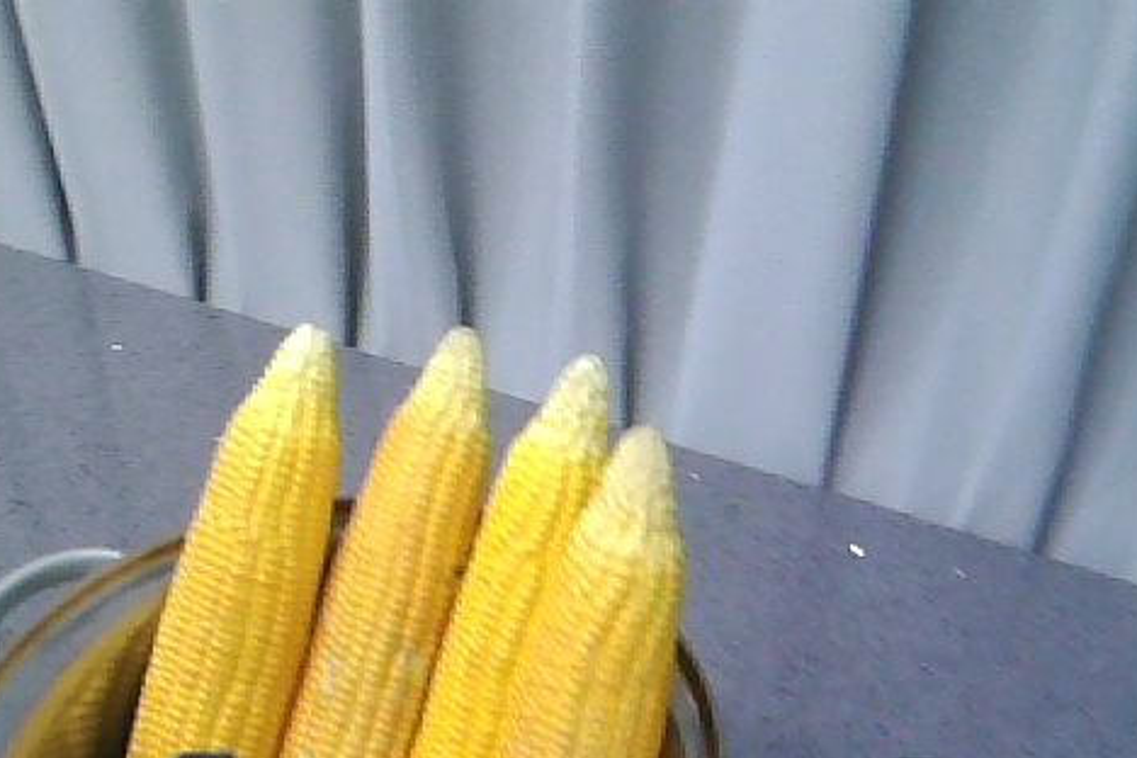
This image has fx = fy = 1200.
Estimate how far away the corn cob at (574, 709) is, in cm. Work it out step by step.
True size ≈ 5.0 cm
Edge pixels: (509, 698), (665, 725)
Size in the image = √((665 − 509)² + (725 − 698)²) = 158 px
Depth = focal length × true size / size in the image = 1200 × 5.0 / 158 = 38.0 cm
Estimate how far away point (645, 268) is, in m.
0.715
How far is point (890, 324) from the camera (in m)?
0.670
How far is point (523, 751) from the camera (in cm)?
37.4
